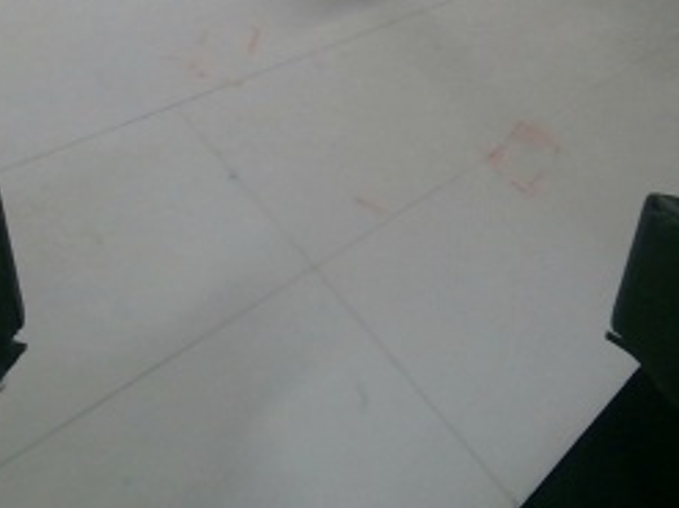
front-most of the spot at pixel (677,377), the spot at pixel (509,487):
the spot at pixel (677,377)
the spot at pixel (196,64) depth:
26 cm
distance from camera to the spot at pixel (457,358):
22 cm
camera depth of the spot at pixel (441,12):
34 cm
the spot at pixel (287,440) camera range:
19 cm
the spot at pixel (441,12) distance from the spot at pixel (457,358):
21 cm
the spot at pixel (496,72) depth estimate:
33 cm
